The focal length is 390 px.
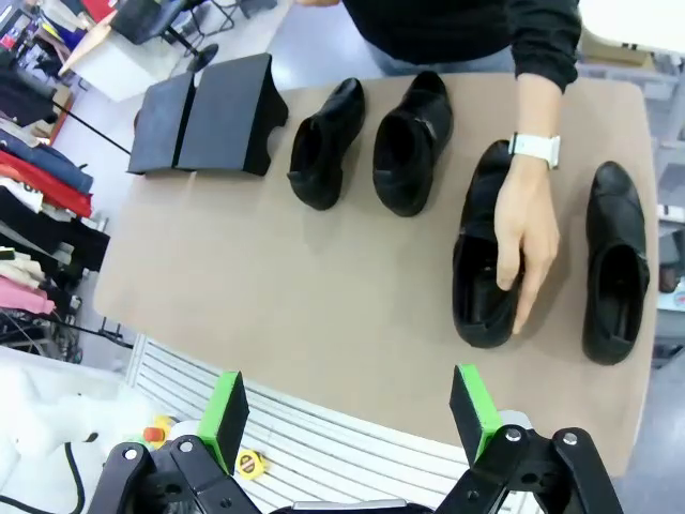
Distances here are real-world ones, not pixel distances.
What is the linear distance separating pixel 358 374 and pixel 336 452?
22.0 centimetres

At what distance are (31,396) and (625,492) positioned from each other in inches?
68.64

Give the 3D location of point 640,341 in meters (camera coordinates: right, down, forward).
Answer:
(0.376, 0.094, 0.382)

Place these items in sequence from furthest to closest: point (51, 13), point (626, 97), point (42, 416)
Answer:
point (51, 13)
point (42, 416)
point (626, 97)

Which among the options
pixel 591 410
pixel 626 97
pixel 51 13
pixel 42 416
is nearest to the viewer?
pixel 591 410

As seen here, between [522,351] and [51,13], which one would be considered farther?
[51,13]

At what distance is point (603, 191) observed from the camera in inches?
15.91

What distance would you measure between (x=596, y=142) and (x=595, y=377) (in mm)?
336

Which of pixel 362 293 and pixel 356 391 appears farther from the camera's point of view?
pixel 362 293

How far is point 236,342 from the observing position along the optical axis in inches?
25.56

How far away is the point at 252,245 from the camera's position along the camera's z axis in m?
0.696

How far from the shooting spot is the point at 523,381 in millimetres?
440

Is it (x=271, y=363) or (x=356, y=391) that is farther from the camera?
(x=271, y=363)

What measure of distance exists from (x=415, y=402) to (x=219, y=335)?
1.207 feet

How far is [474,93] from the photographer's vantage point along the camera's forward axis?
23.07 inches

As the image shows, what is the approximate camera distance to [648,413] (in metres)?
0.974

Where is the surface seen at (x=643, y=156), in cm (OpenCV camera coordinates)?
(44.2, -16.1, 43.2)

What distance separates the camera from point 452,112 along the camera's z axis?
22.20 inches

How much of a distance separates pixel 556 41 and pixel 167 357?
101.6 cm

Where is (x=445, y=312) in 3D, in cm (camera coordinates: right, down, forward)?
(13.9, 6.1, 51.2)

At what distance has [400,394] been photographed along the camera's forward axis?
505 millimetres

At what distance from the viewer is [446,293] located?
1.701ft

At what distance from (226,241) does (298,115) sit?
0.291 meters
